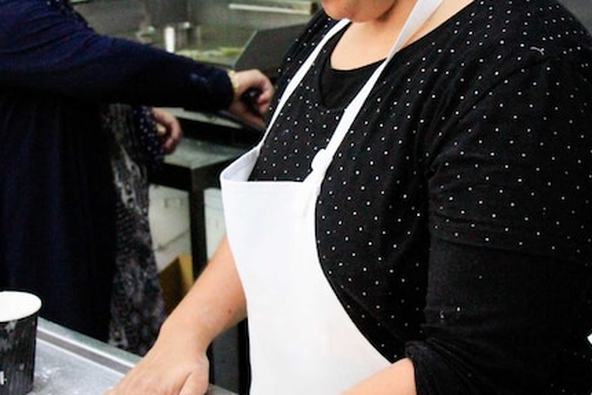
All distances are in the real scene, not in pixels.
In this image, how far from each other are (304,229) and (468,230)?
0.26 m

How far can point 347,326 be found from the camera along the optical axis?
127cm

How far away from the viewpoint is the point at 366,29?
1352 mm

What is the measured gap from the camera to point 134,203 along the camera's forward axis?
2.68 m

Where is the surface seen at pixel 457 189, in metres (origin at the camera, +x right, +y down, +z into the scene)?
(0.16, -0.01, 1.09)

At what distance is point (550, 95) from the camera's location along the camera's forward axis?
3.56ft

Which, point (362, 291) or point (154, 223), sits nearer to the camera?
point (362, 291)

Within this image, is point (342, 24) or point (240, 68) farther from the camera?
point (240, 68)

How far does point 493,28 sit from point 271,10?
254 centimetres

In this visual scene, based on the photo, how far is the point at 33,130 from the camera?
249cm

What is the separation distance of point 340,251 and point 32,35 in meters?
1.35

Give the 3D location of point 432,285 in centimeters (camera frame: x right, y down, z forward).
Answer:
(14, 9, 111)

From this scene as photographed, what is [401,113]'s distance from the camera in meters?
1.19

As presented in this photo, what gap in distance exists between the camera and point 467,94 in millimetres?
1121

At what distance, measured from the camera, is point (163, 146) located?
2.85 metres

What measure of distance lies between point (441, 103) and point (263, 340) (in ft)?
1.40

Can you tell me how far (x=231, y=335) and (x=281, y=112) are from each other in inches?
61.7

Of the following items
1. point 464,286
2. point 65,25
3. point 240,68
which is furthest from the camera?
point 240,68

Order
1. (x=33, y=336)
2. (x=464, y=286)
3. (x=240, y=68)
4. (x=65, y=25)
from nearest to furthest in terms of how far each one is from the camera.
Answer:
(x=464, y=286) < (x=33, y=336) < (x=65, y=25) < (x=240, y=68)

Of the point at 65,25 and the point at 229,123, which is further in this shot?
the point at 229,123

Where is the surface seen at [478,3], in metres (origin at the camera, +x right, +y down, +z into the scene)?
(0.20, -0.21, 1.20)

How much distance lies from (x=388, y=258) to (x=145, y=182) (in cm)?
161

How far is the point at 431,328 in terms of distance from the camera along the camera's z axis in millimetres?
1107
